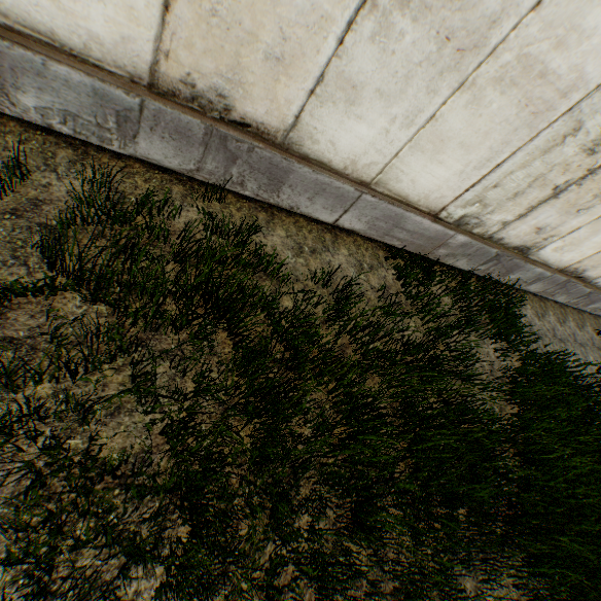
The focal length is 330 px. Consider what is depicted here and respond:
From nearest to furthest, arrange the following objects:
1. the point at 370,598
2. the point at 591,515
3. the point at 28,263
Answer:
1. the point at 28,263
2. the point at 370,598
3. the point at 591,515

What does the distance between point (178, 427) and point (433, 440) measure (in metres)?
2.59

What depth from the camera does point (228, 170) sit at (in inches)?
138

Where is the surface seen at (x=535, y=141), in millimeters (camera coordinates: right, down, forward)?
(2579, -1740, 3677)

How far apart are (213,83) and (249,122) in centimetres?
44

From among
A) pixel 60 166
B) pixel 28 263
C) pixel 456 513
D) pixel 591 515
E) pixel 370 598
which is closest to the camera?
pixel 28 263

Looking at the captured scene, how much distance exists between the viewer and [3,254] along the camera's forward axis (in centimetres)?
243

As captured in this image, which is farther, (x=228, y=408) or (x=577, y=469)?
(x=577, y=469)

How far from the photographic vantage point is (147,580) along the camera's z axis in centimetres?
201

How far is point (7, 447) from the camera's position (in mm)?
1786

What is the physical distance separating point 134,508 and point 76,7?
3.30 meters

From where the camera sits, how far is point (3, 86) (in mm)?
2607

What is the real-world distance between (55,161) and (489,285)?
265 inches

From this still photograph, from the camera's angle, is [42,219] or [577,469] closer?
[42,219]

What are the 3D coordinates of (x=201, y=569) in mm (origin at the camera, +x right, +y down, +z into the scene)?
(-610, 1652, 1973)

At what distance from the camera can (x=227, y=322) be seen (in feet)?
9.15

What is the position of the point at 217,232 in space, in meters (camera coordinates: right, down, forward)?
(-0.87, -0.71, 3.47)

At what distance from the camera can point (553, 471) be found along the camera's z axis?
13.6ft

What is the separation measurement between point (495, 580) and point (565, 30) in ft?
16.2

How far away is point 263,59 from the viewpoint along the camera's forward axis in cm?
268

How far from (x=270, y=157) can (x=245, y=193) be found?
559 mm

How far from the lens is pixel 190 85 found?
110 inches

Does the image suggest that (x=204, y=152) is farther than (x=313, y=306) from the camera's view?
No
